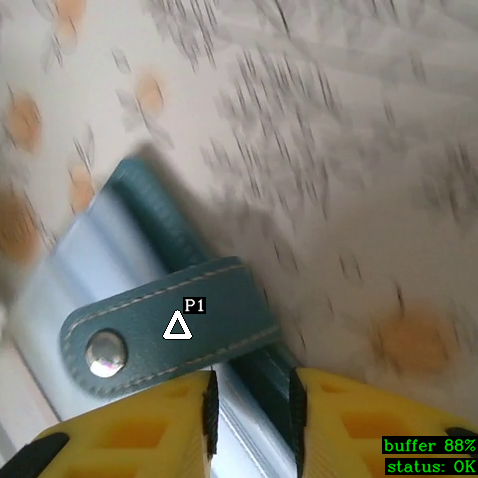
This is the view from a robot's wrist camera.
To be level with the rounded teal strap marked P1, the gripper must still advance 1.0cm.
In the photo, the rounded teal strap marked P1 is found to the left of the gripper.
